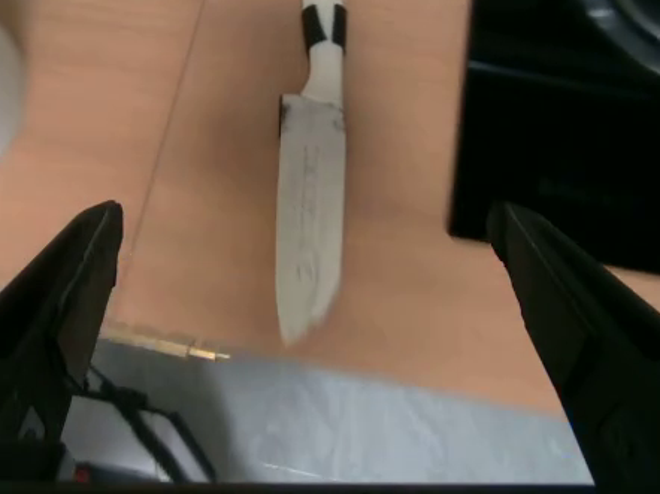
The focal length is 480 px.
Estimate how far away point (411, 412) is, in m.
1.024
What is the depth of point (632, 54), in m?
0.354
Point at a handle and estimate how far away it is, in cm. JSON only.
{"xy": [326, 14], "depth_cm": 35.9}
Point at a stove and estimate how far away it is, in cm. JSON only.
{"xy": [601, 144], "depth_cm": 33.7}
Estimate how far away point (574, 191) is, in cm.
32.8
